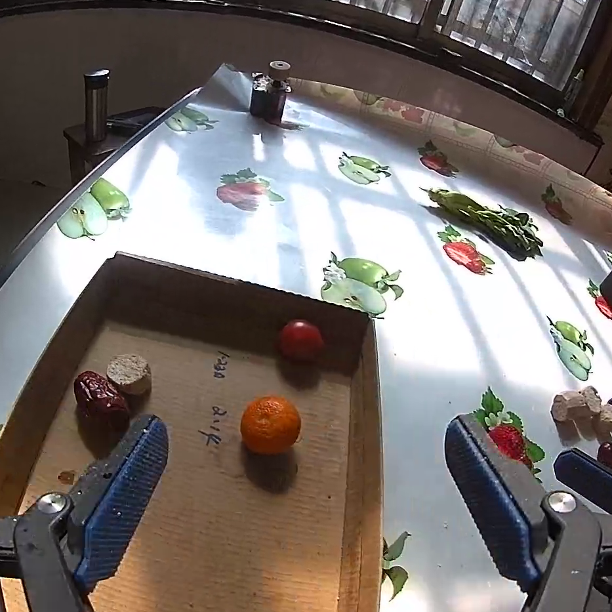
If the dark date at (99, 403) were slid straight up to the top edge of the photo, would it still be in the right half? no
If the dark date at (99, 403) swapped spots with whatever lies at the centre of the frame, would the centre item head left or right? left
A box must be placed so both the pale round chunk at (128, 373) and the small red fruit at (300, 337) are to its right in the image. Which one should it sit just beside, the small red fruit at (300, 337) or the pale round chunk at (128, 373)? the pale round chunk
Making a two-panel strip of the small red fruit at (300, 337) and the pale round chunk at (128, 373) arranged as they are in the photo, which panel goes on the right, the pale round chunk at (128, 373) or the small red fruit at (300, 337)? the small red fruit
